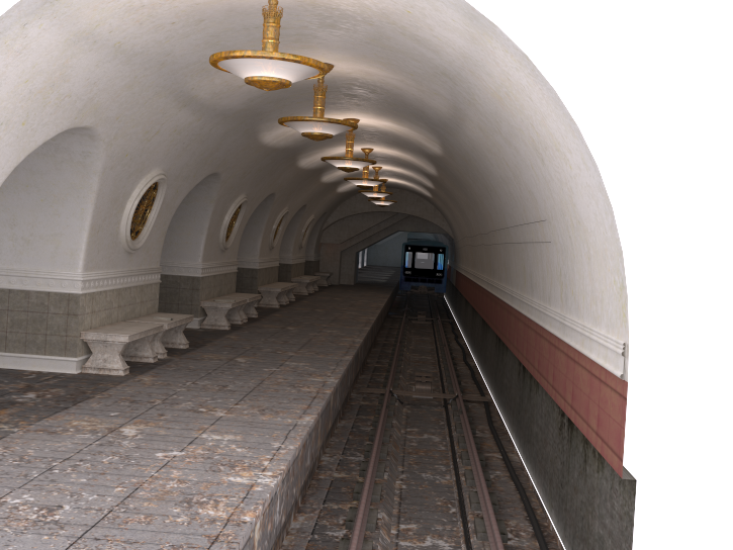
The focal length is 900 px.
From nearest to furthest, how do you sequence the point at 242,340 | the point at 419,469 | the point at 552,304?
the point at 552,304 → the point at 419,469 → the point at 242,340

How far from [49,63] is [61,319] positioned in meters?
4.20

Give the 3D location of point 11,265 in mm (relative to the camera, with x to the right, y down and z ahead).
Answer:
(-4353, -119, 10980)

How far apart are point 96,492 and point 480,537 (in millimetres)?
4164

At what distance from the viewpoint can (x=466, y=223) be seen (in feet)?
77.7

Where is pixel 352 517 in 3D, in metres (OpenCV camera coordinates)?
(-0.14, 2.43, 9.11)

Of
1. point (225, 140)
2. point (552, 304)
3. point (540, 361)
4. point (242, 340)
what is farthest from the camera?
point (242, 340)

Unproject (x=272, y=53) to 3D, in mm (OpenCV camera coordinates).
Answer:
(-745, -1760, 7042)

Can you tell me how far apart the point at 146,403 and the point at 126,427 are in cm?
114

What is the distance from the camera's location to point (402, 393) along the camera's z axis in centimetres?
1670

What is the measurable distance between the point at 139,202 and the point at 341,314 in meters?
10.3

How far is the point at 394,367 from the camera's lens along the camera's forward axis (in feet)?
65.8

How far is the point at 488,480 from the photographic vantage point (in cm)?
1089

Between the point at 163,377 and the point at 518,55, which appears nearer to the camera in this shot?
the point at 518,55

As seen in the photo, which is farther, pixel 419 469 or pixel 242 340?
pixel 242 340

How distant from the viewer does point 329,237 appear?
3628 centimetres

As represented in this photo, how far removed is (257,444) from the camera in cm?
789

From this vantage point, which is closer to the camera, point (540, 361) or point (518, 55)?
point (518, 55)

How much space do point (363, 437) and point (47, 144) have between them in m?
6.09

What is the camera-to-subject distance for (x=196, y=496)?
622cm

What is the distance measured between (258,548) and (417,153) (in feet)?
45.0

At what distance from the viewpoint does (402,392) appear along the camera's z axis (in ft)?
58.5

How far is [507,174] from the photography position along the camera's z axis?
11053 mm
